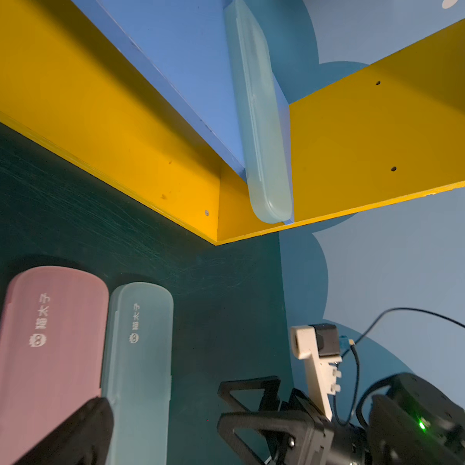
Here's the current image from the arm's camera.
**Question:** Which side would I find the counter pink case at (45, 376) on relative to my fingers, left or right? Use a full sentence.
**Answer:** With the gripper as reference, the counter pink case at (45, 376) sits to the left.

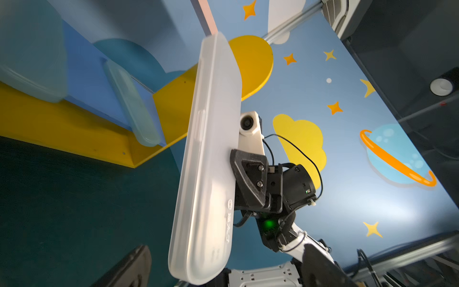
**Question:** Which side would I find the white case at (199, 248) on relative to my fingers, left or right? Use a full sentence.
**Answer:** With the gripper as reference, the white case at (199, 248) sits to the left.

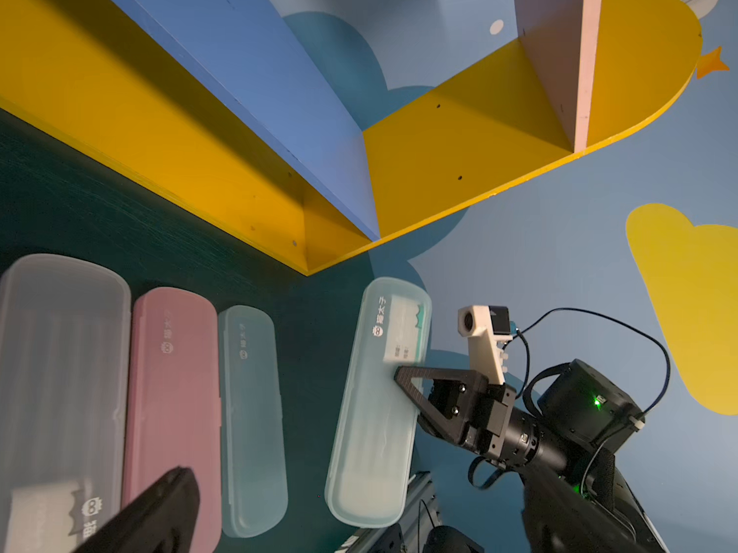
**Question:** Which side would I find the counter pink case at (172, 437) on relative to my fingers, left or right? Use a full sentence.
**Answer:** With the gripper as reference, the counter pink case at (172, 437) sits to the left.

